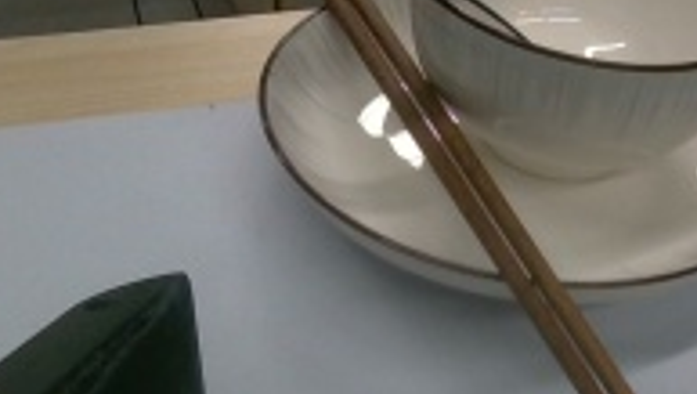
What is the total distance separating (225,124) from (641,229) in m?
0.156

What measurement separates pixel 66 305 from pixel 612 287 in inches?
6.11

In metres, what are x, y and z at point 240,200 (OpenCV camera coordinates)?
(-0.035, 0.002, 0.273)

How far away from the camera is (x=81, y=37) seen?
1.272 feet

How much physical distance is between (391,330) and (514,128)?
0.239 feet

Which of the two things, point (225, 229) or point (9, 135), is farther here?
point (9, 135)

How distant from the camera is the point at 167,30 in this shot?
15.51 inches

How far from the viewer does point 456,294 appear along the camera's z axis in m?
0.241

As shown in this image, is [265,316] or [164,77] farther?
[164,77]

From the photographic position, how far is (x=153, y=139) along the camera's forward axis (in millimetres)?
298

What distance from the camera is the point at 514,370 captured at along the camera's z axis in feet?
0.716

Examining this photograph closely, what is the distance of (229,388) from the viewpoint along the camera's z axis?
0.215m

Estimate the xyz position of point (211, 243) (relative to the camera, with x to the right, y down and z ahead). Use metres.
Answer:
(-0.042, 0.015, 0.257)

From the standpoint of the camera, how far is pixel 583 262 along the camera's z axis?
24.2cm

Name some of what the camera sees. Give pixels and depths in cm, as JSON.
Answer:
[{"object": "chopsticks", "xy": [514, 254], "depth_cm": 20.1}]

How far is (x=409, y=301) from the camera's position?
238 millimetres

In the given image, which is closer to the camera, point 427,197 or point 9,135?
point 427,197
